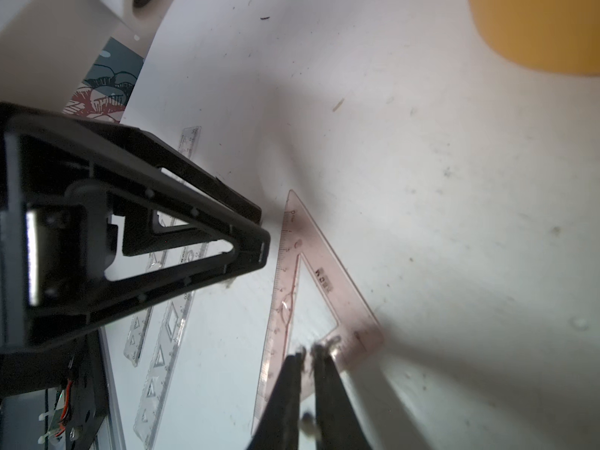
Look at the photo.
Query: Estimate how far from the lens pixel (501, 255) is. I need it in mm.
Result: approx. 81mm
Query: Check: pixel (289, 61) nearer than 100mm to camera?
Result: no
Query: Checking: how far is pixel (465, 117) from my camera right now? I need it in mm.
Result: approx. 95mm
